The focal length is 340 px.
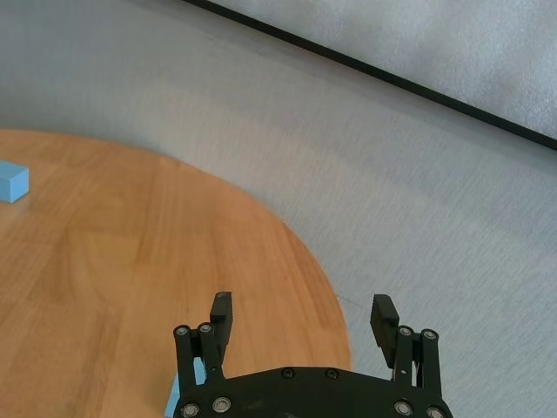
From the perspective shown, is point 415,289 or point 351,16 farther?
point 415,289

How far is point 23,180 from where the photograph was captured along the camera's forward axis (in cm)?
37.3

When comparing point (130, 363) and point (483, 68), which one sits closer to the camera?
point (130, 363)

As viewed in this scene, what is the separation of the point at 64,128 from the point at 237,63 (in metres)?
0.368

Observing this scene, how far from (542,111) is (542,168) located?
0.268 ft

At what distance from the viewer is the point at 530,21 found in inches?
15.26

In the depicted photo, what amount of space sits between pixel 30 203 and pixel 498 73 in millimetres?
564

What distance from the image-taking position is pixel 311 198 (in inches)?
22.02

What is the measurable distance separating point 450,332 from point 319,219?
0.976ft

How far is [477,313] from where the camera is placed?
0.556m

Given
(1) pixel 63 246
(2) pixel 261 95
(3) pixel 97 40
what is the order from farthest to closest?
(3) pixel 97 40, (2) pixel 261 95, (1) pixel 63 246

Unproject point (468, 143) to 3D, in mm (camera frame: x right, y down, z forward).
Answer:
(261, -93, 467)

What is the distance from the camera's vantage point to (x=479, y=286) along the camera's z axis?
1.770 feet

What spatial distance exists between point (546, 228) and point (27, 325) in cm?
61.6

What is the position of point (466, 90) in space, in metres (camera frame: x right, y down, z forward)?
(0.235, -0.151, 0.426)

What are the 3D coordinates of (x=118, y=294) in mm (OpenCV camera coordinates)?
(-146, 77, 312)

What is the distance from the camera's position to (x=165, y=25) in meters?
0.515

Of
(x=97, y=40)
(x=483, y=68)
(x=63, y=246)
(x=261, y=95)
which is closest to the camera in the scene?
(x=63, y=246)

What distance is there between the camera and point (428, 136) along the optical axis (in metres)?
0.477

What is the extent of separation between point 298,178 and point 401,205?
0.165 m

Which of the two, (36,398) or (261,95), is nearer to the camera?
(36,398)

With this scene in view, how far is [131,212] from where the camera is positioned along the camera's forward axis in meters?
0.424

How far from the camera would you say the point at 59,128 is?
0.640 meters
